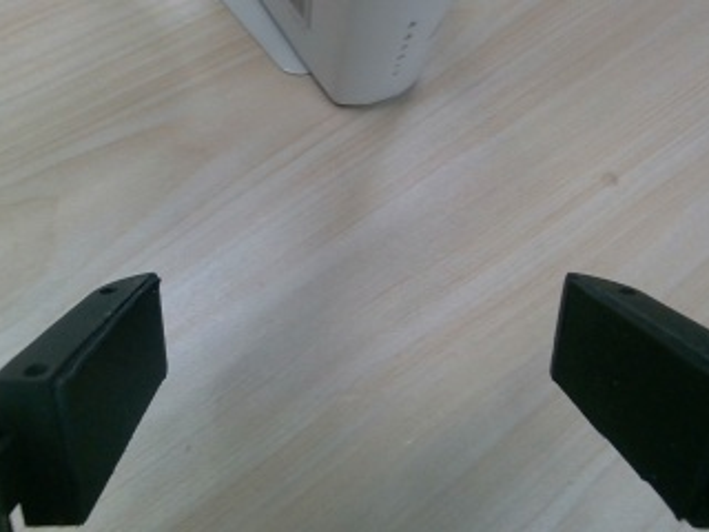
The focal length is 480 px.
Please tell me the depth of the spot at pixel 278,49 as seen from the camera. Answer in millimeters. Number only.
181

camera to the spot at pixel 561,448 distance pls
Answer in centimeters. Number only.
15.5

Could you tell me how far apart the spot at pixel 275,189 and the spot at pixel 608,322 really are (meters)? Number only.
0.112

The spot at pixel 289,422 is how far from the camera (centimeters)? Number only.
14.4

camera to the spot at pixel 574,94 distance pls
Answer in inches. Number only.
7.7

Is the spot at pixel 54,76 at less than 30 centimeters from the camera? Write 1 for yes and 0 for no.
1

